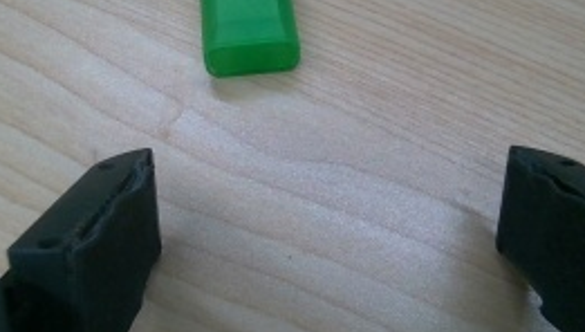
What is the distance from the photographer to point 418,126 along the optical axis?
4.85 inches

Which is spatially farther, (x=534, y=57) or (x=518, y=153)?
(x=534, y=57)

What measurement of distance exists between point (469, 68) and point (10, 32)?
0.420 feet

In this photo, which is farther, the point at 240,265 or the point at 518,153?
the point at 240,265

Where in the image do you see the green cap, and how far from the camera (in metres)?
[249, 12], 0.121 metres

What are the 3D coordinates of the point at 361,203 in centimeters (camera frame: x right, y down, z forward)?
(1.6, 0.8, 11.4)

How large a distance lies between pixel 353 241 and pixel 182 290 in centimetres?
3.9

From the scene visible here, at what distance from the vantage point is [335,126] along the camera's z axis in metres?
0.123

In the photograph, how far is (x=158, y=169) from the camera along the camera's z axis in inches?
4.61

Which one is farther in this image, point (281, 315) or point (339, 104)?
point (339, 104)

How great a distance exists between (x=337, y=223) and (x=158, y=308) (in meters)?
0.043

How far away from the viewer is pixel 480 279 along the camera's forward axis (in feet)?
0.352

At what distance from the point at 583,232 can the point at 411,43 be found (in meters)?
0.078

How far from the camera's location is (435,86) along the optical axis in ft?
0.421

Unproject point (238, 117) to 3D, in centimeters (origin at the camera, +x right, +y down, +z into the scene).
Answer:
(-1.4, -1.2, 12.3)

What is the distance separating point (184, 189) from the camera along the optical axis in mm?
115

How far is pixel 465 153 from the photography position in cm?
12.0

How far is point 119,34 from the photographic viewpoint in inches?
5.28
